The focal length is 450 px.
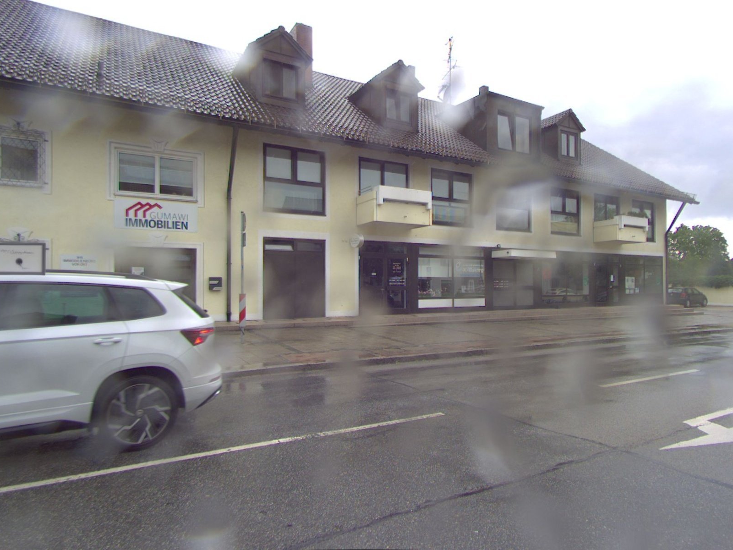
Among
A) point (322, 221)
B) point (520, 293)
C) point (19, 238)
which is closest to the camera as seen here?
point (19, 238)

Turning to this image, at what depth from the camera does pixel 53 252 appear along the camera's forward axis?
11811mm

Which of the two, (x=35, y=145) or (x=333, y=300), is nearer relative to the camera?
(x=35, y=145)

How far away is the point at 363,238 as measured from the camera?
16247 mm

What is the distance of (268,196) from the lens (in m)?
14.9

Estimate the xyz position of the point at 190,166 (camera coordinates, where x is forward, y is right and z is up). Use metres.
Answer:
(13.59, -5.30, 3.15)

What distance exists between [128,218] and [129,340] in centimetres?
993

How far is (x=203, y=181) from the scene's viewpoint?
1366cm

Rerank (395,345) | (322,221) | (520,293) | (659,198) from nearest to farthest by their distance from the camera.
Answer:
(395,345), (322,221), (520,293), (659,198)

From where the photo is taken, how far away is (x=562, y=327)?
14.8 meters

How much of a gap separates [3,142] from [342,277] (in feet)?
33.4

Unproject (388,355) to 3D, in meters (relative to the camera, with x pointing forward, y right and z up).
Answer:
(9.31, 0.45, -1.60)

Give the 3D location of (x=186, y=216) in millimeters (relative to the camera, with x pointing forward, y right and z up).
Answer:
(13404, -5360, 1663)

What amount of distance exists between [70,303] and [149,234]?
9.52 meters

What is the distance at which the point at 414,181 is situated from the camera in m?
17.5

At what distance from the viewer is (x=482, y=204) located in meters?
19.2

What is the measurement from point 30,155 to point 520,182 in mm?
18455

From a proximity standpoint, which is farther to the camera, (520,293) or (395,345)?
(520,293)

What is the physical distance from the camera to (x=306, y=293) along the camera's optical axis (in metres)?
15.3

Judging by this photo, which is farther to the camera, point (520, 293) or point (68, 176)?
point (520, 293)

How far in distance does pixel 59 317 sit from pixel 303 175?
12191 mm

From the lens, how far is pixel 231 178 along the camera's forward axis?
46.1 ft

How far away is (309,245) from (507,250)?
8055mm
